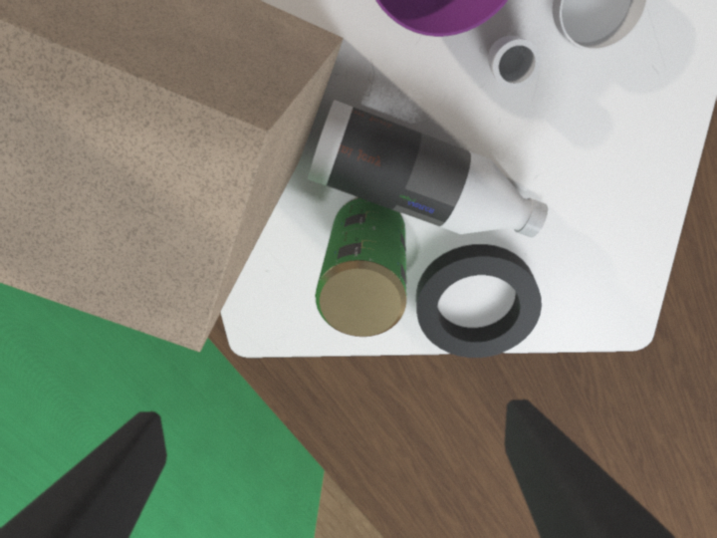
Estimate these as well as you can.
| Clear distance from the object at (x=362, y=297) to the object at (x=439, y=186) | 0.3 inches |
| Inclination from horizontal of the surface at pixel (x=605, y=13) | 0 deg |
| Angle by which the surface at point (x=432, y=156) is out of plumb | 39 deg |
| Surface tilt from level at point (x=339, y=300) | 0 deg |
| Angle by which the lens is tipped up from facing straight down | 31 deg |
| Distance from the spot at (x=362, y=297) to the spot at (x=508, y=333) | 7.6 inches |
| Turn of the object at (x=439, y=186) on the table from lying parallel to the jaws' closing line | 21 deg |
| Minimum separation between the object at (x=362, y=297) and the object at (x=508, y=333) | 1.4 inches |
